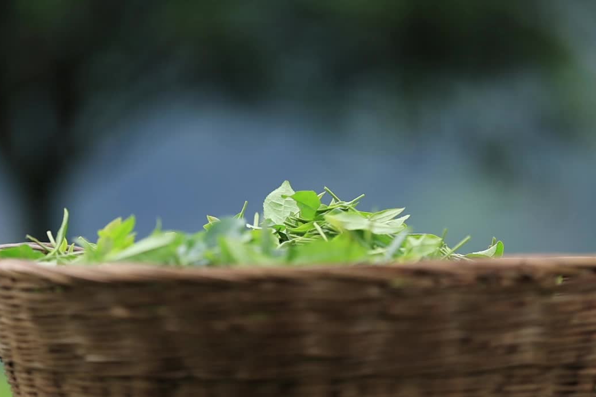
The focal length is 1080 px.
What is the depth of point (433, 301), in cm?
61.1
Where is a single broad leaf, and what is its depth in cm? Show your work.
Pixel: (365, 223)
Edge pixels: (324, 218), (404, 228)
Apparent size = sqrt((404 - 324)**2 + (228 - 218)**2) = 81 px
True size ~ 5.2 cm
Depth = focal length * true size / apparent size = 1080 * 5.2 / 81 = 69.3 cm
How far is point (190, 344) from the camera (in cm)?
61.4
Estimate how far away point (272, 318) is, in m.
0.60
